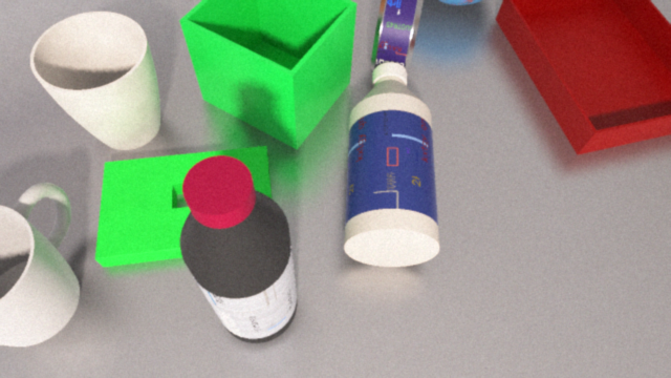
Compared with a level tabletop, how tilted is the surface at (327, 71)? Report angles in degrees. 90°
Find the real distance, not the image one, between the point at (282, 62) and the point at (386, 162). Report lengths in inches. 7.4 inches
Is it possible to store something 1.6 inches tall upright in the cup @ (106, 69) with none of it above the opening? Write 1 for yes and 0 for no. 1
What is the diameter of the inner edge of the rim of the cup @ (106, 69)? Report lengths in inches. 3.0 inches
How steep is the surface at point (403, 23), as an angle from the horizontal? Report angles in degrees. 42°
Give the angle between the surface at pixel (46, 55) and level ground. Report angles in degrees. 87°
